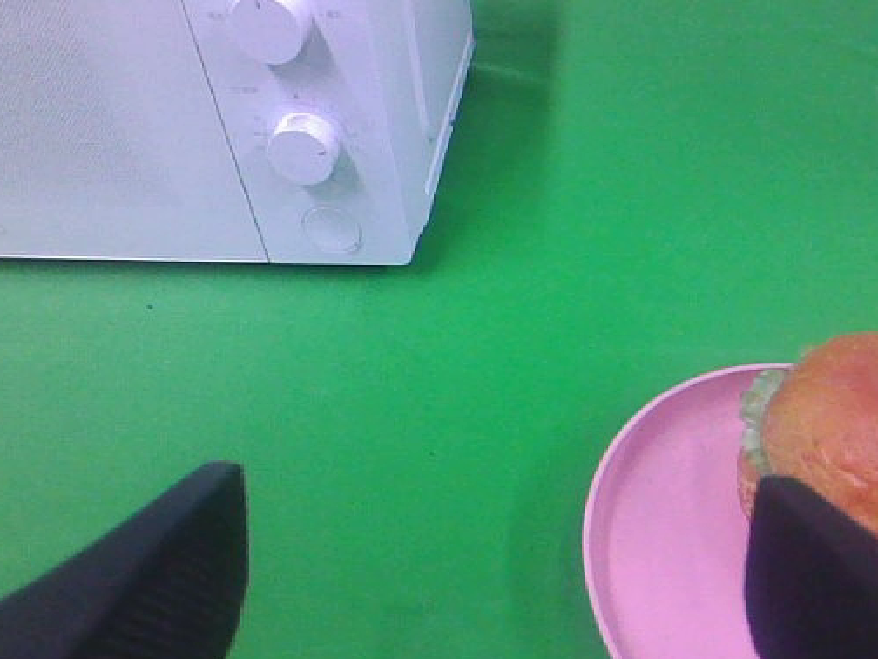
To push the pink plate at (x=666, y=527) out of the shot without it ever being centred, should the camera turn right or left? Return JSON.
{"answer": "left"}
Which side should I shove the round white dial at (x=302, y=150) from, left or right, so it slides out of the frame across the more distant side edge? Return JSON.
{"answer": "left"}
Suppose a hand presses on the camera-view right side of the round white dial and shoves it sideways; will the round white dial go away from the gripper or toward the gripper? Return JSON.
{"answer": "away from the gripper"}
